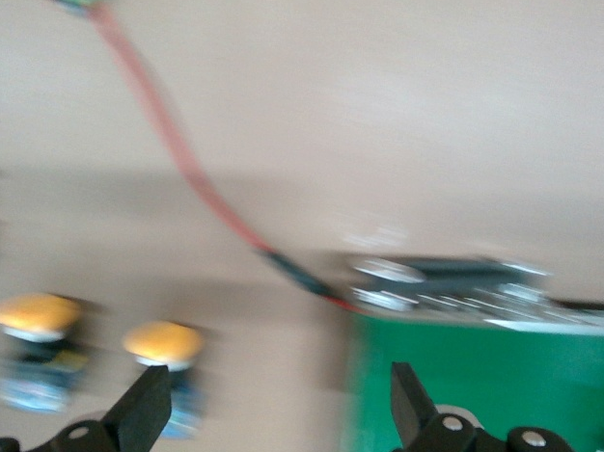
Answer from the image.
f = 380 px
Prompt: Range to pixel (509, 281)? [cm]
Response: Pixel (509, 281) sits about 24.1 cm away.

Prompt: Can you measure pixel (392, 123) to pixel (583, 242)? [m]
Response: I get 0.173 m.

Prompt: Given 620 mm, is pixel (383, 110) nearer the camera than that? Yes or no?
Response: Yes.

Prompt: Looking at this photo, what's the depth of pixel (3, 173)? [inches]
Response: About 10.2 in from the camera.

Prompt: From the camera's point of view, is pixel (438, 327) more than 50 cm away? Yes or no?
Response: No.

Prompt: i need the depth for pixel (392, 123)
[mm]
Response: Its depth is about 256 mm.

